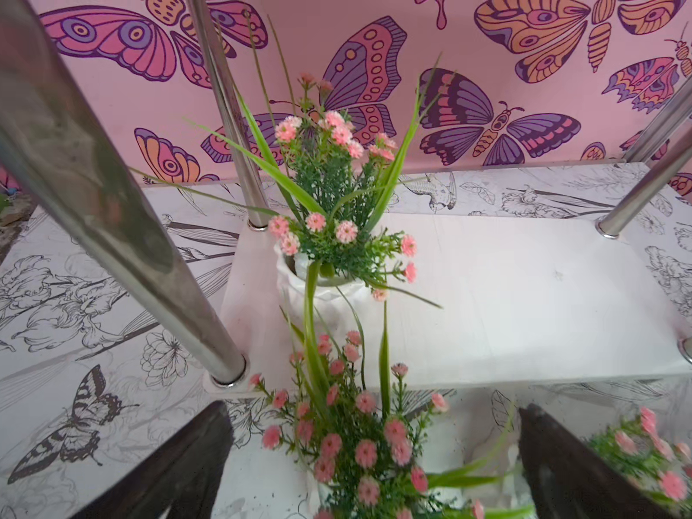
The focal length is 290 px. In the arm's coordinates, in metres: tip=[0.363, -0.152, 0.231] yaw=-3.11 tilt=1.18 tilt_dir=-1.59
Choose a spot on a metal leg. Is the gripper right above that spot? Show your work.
Metal leg: at (39, 128)
Spot straight below the gripper: (360, 452)
Error right in the image: about -0.104 m
Error up in the image: about 0.056 m
Image right, in the arm's axes = (cos(yaw), sin(yaw)) = (cos(-3.11), sin(-3.11)) = (-1.000, -0.032)
Image up, in the arm's axes = (-sin(yaw), cos(yaw)) = (0.032, -1.000)
Move = error right * image right + error up * image up = -0.104 * (-1.000, -0.032) + 0.056 * (0.032, -1.000) = (0.106, -0.053) m
Goal = tip + move = (0.363, -0.152) + (0.106, -0.053) = (0.469, -0.205) m
Length of the move = sqrt(0.106^2 + (-0.053)^2) = 0.119 m
Lined up (within 0.02 m)? 0.119 >= 0.02, so no
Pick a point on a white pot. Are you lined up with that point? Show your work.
White pot: at (330, 303)
Spot straight below the gripper: (360, 452)
Error right in the image: about -0.024 m
Error up in the image: about 0.092 m
Image right, in the arm's axes = (cos(yaw), sin(yaw)) = (cos(-3.11), sin(-3.11)) = (-1.000, -0.032)
Image up, in the arm's axes = (-sin(yaw), cos(yaw)) = (0.032, -1.000)
Move = error right * image right + error up * image up = -0.024 * (-1.000, -0.032) + 0.092 * (0.032, -1.000) = (0.027, -0.091) m
Goal = tip + move = (0.363, -0.152) + (0.027, -0.091) = (0.390, -0.243) m
Length of the move = sqrt(0.027^2 + (-0.091)^2) = 0.095 m
Lined up (within 0.02 m)? 0.095 >= 0.02, so no
